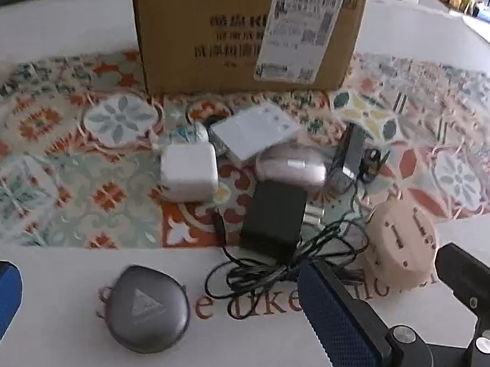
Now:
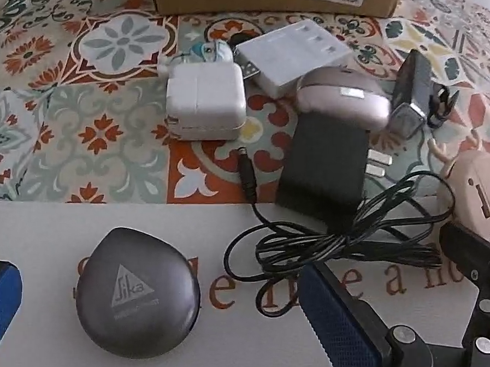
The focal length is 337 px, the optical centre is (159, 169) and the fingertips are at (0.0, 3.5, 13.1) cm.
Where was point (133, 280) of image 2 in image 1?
[146, 298]
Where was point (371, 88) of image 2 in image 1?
[312, 159]
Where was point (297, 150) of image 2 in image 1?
[254, 208]
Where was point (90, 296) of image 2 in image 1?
[115, 311]
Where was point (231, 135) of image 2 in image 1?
[207, 197]
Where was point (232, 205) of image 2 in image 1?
[208, 248]
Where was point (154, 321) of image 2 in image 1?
[162, 325]
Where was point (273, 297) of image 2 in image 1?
[240, 308]
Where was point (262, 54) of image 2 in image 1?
[231, 134]
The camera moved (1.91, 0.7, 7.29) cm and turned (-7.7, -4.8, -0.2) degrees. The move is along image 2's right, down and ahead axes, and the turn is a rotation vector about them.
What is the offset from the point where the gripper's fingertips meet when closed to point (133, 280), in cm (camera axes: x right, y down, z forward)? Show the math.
In image 1: (146, 298)
Lens distortion: small
With the camera's turn undone = (146, 298) rotated by (7.7, 4.8, 0.2) degrees = (174, 248)
Disparity in x = 174 - 133 = 41 px
Pixels from centre = 174 - 159 = 15 px
Depth = (focal length * move right - pixels from centre * move ahead) / disparity = (337 * 1.91 - 15 * 7.29) / 41 = (643.67 - 109.35) / 41 = 534.32 / 41 = 13.0 cm
Right of the camera ≈ -1.1 cm
Down from the camera ≈ 4.5 cm
Offset = (right, down, depth) - fingertips = (-1.1, 4.5, 13.0) - (0.0, 3.5, 13.1) = (-1.1, 1.0, -0.1) cm
Between the fingers? yes
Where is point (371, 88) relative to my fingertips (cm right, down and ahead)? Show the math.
In image 1: (312, 159)
Lens distortion: too large to triangulate
Estimated depth ≈ 16.8 cm
Right of the camera ≈ 12.6 cm
Down from the camera ≈ -4.9 cm
Offset = (right, down, depth) - fingertips = (12.6, -4.9, 16.8) - (0.0, 3.5, 13.1) = (12.6, -8.4, 3.7) cm
Between the fingers? no
